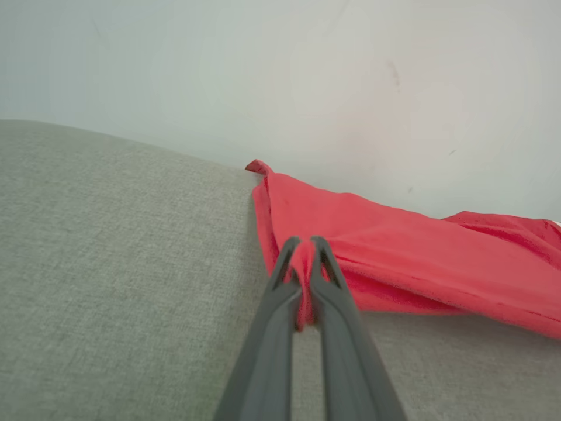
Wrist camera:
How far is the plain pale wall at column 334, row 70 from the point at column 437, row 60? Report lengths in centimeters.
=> 14.9
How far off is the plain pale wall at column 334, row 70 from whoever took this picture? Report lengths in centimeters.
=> 42.5
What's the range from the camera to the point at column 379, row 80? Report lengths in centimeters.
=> 42.8
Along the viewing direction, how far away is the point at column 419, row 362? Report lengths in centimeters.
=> 13.8
